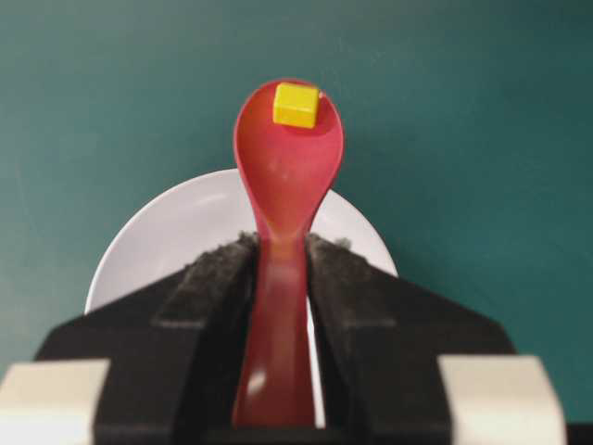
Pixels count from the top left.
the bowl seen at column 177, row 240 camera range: 32.9 cm
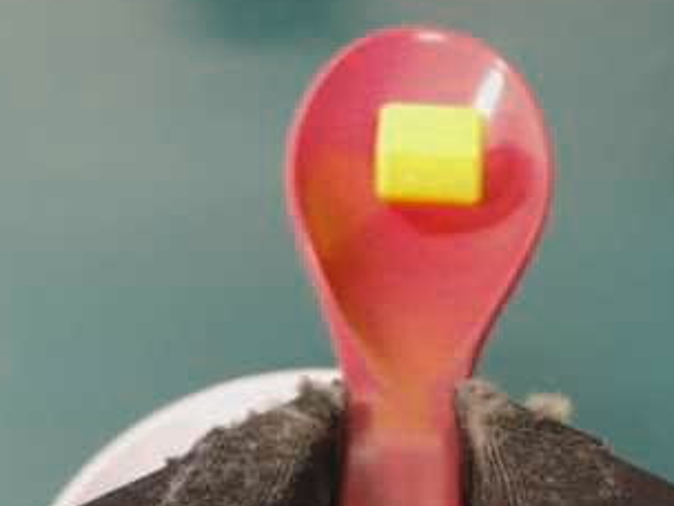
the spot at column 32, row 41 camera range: 60.3 cm
